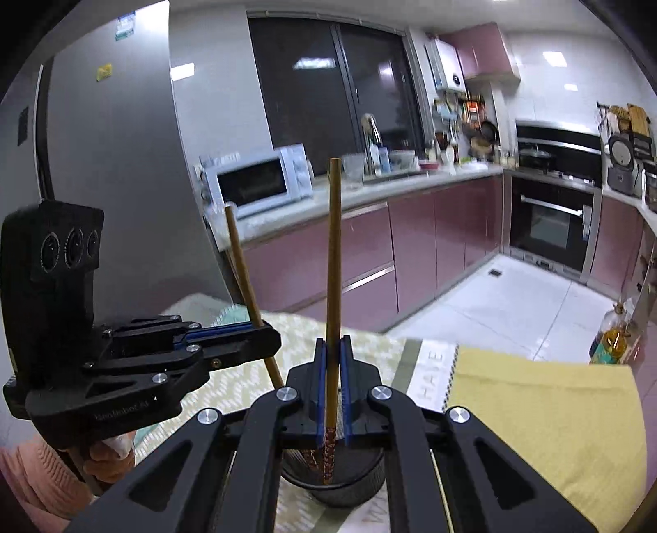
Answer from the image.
Looking at the spot at pixel (188, 180) and the spot at pixel (317, 92), what sits nearer the lens is the spot at pixel (188, 180).
The z-distance from the camera to the spot at pixel (221, 326) is 0.133 m.
The spot at pixel (517, 223) has a depth from the camera of 1.667 m.
In this photo, of the spot at pixel (268, 109) and the spot at pixel (284, 414), the one closer to the camera is the spot at pixel (284, 414).
Judging by eye, the spot at pixel (228, 256) is 0.822 m from the camera.
Straight-line distance, the spot at pixel (221, 326) to the spot at pixel (228, 256): 0.757 m.
